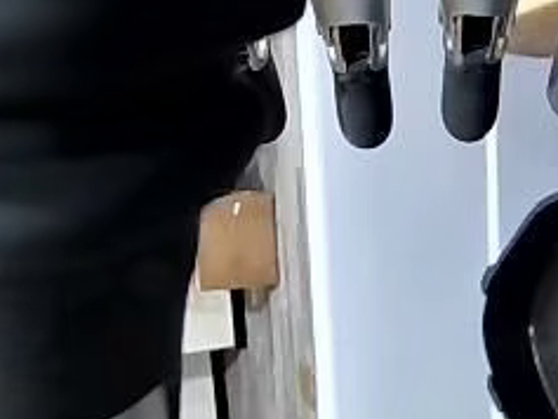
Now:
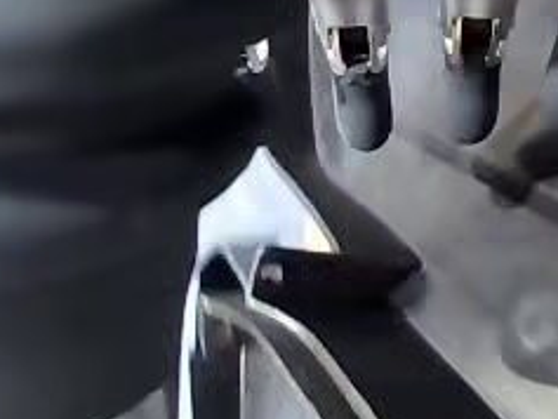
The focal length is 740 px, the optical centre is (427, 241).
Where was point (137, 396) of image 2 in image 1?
on the gripper
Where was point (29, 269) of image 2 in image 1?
on the gripper
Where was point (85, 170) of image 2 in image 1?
on the gripper
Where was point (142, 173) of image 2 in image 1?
on the gripper
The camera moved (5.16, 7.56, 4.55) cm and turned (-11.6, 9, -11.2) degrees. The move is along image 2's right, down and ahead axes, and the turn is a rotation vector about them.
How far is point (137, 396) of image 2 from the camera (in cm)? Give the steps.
Same point in image 1: it moves with the camera, so can't triangulate
Estimated depth: about 7.9 cm
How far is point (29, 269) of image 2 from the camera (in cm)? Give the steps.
Same point in image 1: it moves with the camera, so can't triangulate
Estimated depth: about 6.2 cm
